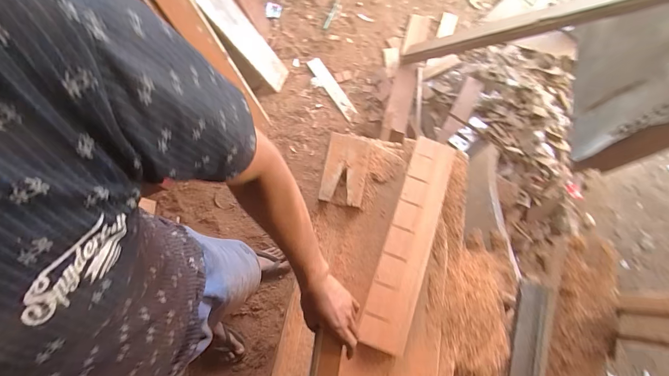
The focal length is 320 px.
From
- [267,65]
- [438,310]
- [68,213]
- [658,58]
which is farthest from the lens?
[267,65]

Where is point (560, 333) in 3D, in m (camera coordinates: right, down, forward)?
(0.594, 0.384, 0.833)

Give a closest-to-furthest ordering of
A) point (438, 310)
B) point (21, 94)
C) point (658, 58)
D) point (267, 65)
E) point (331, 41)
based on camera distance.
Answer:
point (21, 94) < point (438, 310) < point (658, 58) < point (267, 65) < point (331, 41)

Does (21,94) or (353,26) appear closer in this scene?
(21,94)

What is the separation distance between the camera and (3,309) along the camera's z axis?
0.159m

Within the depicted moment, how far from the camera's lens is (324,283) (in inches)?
20.91

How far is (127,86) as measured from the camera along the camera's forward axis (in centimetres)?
17.8

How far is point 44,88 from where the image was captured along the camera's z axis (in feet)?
0.484

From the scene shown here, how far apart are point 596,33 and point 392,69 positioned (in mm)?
949

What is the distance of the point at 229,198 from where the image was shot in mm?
1473

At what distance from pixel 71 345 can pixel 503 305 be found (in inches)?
38.30

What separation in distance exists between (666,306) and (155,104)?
1100 mm

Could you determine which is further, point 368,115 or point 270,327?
point 368,115

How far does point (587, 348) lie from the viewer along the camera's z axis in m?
0.815

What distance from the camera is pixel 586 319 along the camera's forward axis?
2.760 feet

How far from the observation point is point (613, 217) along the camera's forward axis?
5.536 feet

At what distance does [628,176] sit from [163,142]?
2329 millimetres

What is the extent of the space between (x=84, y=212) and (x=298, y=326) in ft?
2.199

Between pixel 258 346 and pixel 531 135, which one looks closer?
pixel 258 346

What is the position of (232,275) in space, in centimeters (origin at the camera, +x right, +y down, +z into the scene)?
(-20.6, 17.5, 63.8)

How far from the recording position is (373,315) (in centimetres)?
74.8

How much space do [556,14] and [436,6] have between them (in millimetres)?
1047

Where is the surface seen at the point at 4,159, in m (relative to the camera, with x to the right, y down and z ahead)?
(-0.151, -0.013, 0.145)
